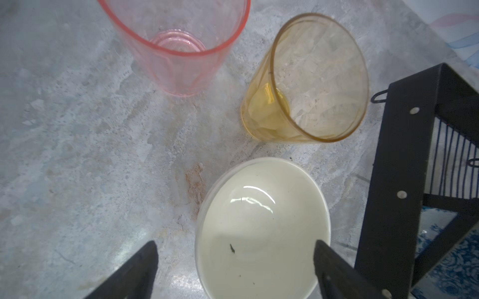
Question: Is the glossy white ceramic bowl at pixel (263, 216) located at the right of the gripper, in this picture? Yes or no?
Answer: Yes

Question: Quick one: depth of the glossy white ceramic bowl? (Unit: centimetres)
Answer: 19.1 cm

